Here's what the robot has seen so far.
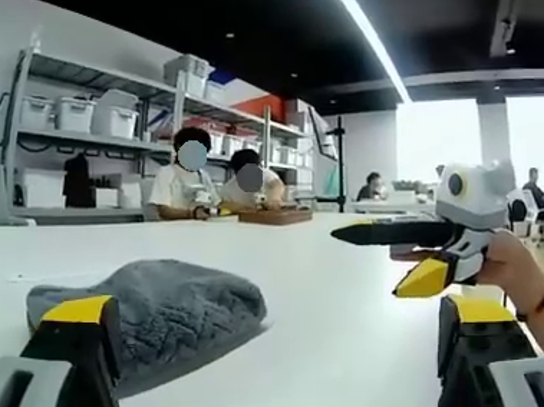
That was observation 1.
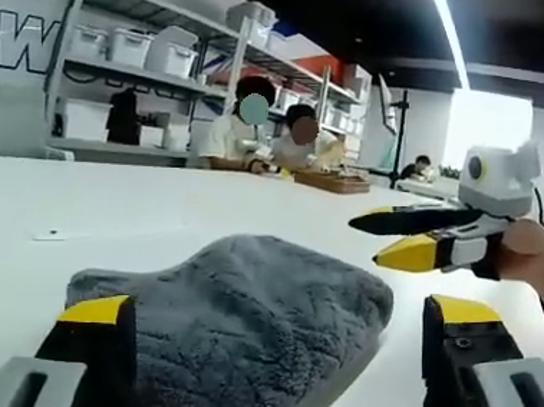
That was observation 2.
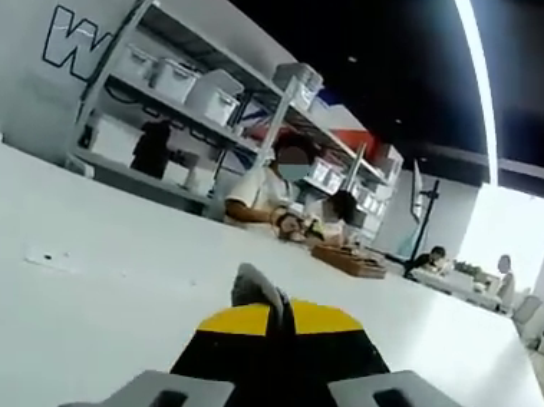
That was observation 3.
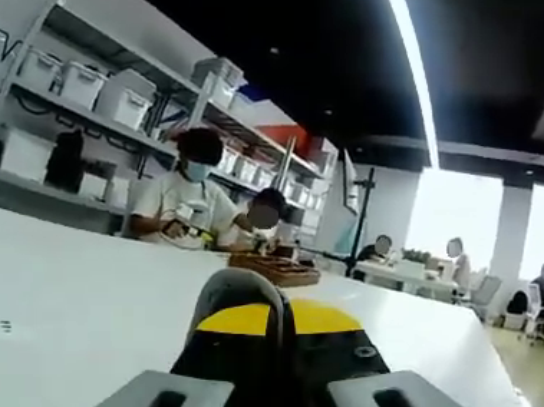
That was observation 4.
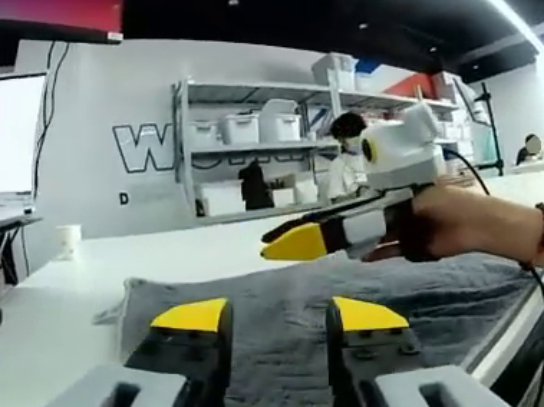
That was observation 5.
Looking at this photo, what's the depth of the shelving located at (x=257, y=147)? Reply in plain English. Approximately 2.47m.
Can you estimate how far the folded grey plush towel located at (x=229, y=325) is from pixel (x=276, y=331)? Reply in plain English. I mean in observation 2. Best guess: 0.03m.
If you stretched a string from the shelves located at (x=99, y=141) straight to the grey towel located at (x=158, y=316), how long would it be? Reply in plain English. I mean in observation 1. Close to 2.17m.
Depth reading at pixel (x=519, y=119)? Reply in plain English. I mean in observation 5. Around 4.25m.
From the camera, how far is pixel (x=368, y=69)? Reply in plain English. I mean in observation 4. I'd say 3.05m.
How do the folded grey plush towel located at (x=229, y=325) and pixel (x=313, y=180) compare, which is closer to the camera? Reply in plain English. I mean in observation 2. The folded grey plush towel located at (x=229, y=325) is closest.
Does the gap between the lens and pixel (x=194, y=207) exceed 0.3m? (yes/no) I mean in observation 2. Yes
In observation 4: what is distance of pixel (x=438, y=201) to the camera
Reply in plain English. It's roughly 5.23m from the lens.
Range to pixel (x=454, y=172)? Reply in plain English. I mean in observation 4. It's 5.16m away.
